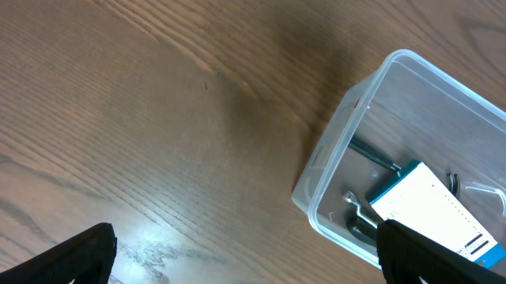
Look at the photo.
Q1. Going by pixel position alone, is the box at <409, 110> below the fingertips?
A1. No.

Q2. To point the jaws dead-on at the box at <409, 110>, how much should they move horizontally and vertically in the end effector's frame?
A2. Move the gripper 207 millimetres right and 40 millimetres down.

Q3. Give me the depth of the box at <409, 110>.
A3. I'd say 341 millimetres.

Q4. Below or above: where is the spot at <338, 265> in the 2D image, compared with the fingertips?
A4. In the 2D image, the spot at <338, 265> is below the fingertips.

